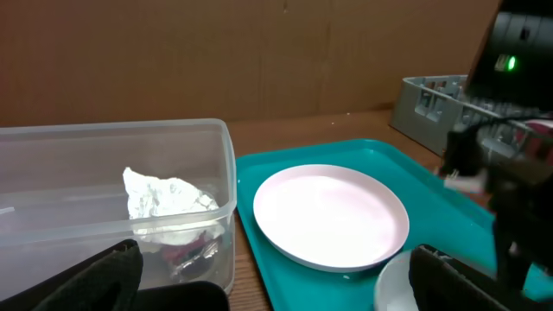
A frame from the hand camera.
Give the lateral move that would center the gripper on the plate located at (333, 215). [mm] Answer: Right by 71 millimetres.
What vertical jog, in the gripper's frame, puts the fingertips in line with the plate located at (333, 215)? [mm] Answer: Down by 153 millimetres.
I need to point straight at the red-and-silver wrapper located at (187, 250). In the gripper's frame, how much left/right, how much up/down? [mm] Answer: Left by 71 millimetres, then down by 93 millimetres.
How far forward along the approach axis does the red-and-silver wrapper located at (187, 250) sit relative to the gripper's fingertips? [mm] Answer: 96 millimetres.
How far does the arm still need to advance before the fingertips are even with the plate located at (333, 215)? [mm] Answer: 218 millimetres.
